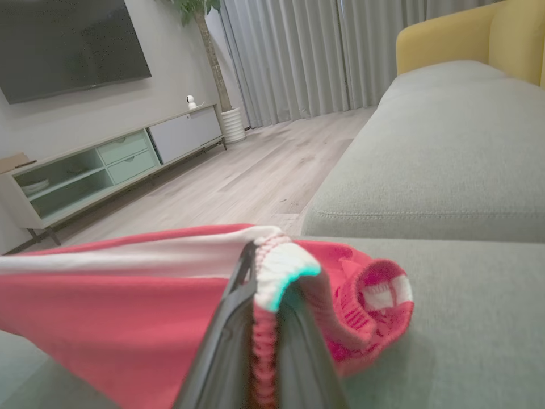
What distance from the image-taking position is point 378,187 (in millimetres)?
498

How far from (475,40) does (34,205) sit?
3.157 m

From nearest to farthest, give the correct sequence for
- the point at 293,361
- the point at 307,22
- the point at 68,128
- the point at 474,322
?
the point at 293,361 → the point at 474,322 → the point at 68,128 → the point at 307,22

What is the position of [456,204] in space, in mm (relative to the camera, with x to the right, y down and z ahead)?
(266, 1, 413)

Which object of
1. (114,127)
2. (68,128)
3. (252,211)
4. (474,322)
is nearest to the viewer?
(474,322)

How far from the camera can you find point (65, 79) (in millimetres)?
1951

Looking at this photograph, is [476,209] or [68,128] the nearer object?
[476,209]

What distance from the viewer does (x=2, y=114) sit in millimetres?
1680

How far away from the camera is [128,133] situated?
208.4 cm

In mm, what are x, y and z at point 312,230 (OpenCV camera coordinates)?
(74, 49, 519)

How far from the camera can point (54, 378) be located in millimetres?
226

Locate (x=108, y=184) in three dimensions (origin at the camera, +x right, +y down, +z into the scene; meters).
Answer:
(-1.197, -0.148, 2.000)

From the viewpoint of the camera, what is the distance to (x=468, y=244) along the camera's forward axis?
290mm

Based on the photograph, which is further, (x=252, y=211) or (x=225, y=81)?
(x=225, y=81)

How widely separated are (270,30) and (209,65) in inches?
33.17

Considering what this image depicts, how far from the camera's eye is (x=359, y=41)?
3.176 metres

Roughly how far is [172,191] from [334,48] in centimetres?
248.9

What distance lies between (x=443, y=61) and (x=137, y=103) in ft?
8.339

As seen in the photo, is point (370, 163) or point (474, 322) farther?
point (370, 163)

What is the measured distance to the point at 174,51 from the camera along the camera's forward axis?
2965mm

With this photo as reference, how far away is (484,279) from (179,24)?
362.0cm

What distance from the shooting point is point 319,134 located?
2645 millimetres

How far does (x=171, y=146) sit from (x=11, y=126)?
3.551 ft
